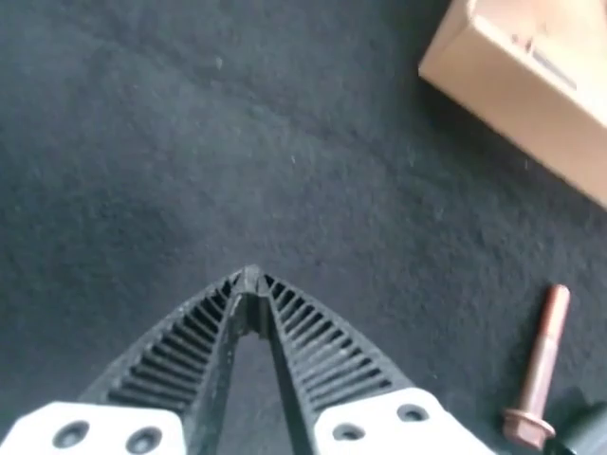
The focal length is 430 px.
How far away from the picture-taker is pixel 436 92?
213 millimetres

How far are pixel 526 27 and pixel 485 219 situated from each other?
12.0 cm

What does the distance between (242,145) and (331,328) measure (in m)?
0.099

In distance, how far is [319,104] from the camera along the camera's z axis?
192 millimetres

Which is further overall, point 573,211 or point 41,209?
point 573,211

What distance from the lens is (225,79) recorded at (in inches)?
7.17

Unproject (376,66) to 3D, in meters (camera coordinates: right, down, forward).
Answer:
(0.039, -0.073, 0.206)

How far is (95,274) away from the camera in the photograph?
14.8cm

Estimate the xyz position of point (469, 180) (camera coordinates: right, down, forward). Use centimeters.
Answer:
(8.3, -1.9, 20.5)

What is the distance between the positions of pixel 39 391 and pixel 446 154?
0.187 meters

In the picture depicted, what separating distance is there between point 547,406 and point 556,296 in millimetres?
48

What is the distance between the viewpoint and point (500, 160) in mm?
213

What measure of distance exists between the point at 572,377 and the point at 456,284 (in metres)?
0.067

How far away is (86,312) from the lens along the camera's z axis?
0.472 ft

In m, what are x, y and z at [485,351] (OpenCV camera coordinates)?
(0.080, 0.055, 0.182)

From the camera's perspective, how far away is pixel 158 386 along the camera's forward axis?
84 mm

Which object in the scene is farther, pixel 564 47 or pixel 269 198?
pixel 564 47

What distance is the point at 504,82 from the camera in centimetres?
19.5

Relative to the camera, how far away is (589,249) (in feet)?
0.701

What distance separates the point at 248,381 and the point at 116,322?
0.160 ft
